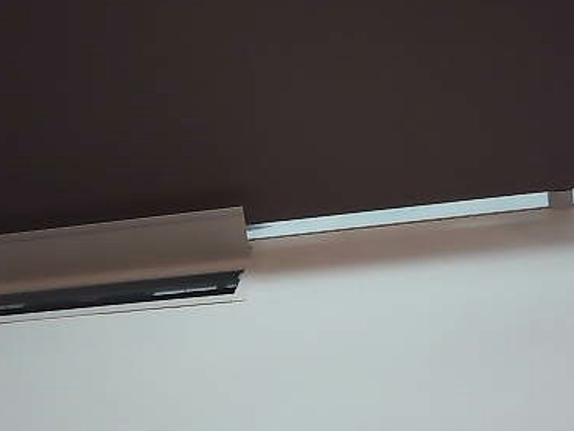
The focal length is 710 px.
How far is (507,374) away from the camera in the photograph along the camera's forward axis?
0.469m

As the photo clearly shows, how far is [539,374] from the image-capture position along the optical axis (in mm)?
464

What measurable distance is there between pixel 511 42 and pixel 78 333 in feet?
1.583

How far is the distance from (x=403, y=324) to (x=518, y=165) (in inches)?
10.11

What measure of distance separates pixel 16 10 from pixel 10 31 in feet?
0.078

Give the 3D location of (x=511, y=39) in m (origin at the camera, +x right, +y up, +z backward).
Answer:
(0.212, 0.166, -0.676)

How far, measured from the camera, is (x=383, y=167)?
73.3cm

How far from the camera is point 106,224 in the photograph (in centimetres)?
75.0

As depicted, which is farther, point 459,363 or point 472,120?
point 472,120

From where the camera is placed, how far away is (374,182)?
740mm

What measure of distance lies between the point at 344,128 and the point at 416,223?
5.15 inches

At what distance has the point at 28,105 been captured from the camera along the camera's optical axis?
74.6cm

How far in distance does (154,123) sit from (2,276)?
0.806 ft

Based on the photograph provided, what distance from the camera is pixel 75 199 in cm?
78.1

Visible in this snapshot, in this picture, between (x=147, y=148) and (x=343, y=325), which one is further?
(x=147, y=148)

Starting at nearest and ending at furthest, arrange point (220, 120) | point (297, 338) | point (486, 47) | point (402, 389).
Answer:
point (402, 389), point (297, 338), point (486, 47), point (220, 120)

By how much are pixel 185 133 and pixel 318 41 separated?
0.550ft

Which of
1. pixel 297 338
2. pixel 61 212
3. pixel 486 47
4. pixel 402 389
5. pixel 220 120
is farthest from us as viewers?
pixel 61 212

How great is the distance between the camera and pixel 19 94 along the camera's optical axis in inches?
29.25

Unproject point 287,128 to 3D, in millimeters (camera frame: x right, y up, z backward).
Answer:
(0, 90, -728)

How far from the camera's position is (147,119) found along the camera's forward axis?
29.10 inches

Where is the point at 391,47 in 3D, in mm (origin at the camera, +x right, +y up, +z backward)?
(101, 163, -688)
